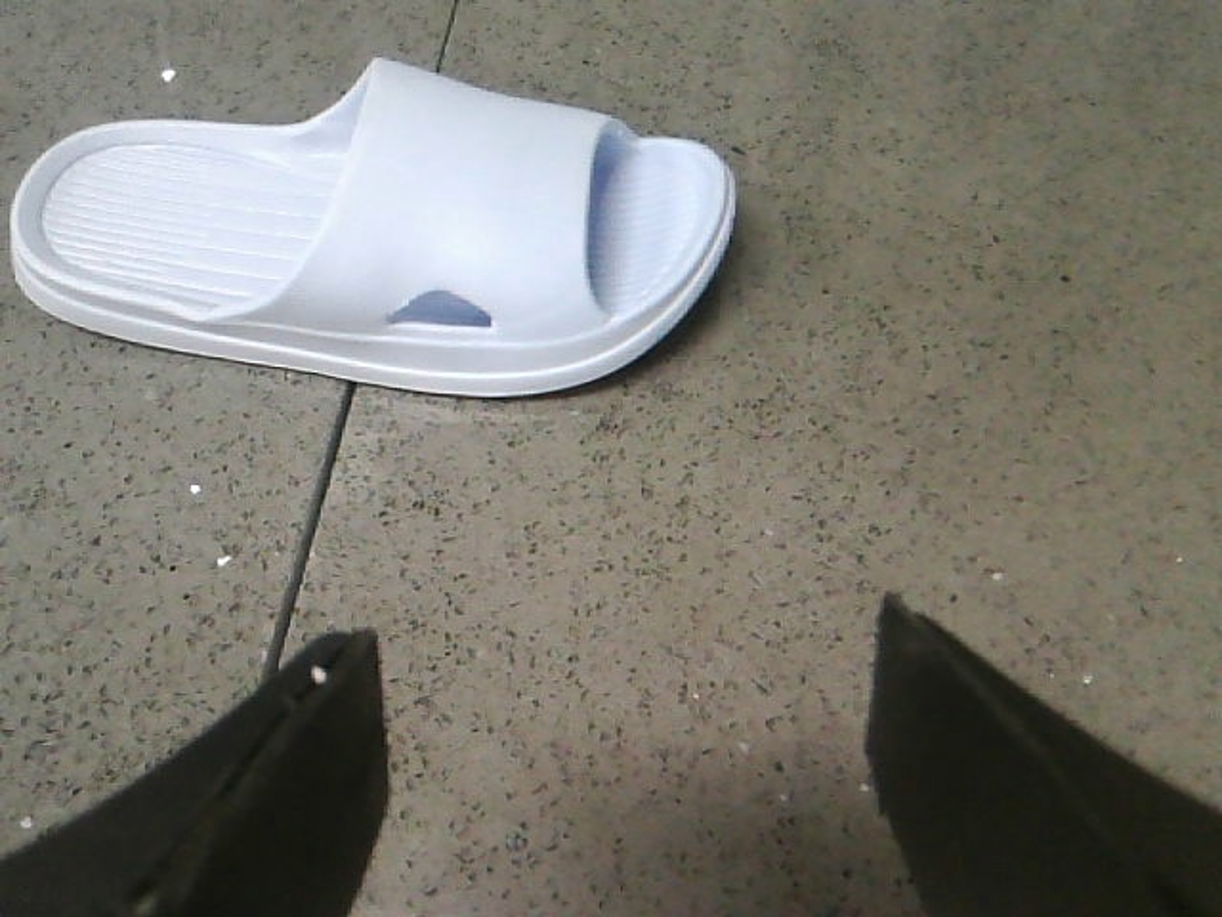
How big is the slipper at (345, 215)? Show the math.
True size ≈ 23.0 cm
Edges: (35, 162), (709, 279)
Size in the image = √((709 - 35)² + (279 - 162)²) = 684 px
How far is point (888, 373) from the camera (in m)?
0.307
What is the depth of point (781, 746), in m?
0.246
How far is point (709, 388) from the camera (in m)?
0.305
